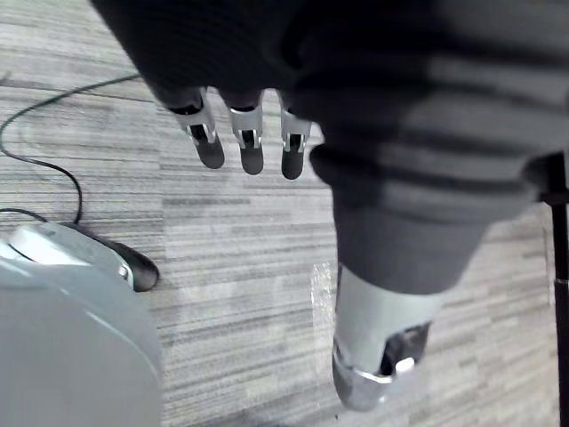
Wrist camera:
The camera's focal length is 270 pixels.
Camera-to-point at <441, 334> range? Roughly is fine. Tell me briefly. Somewhere near 83 centimetres.
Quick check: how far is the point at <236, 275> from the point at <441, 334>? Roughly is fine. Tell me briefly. About 67 centimetres apart.
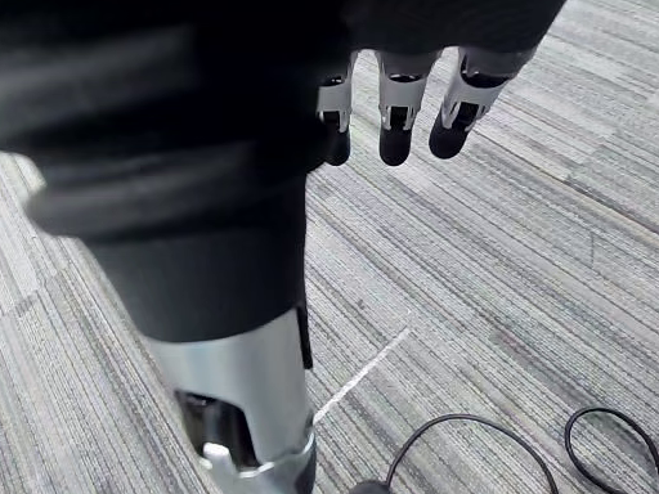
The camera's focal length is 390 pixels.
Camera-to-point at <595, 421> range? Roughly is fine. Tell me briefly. Somewhere near 42 centimetres.
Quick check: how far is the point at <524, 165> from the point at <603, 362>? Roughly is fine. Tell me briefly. About 31 centimetres apart.
